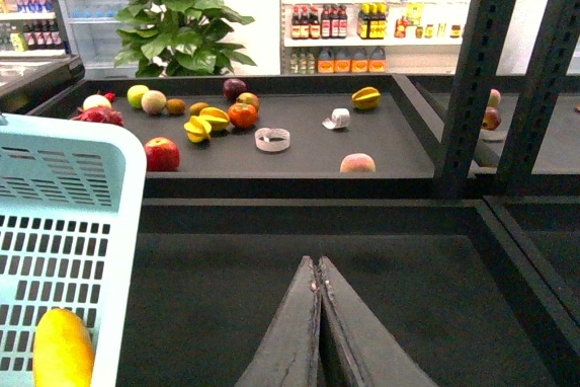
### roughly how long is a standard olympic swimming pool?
50 metres

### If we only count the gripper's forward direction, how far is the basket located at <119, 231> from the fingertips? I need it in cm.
Roughly 18.2 cm.

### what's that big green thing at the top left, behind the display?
a leafy plant

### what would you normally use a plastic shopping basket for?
it's used for carrying items around while you shop.

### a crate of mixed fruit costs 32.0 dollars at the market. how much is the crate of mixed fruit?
32.0 dollars

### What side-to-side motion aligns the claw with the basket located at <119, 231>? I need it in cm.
13.2 cm to the left.

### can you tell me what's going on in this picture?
a gripper reaches over a dark display stand with scattered fruit, with a pale container on the left and shelves of bottles in the background.

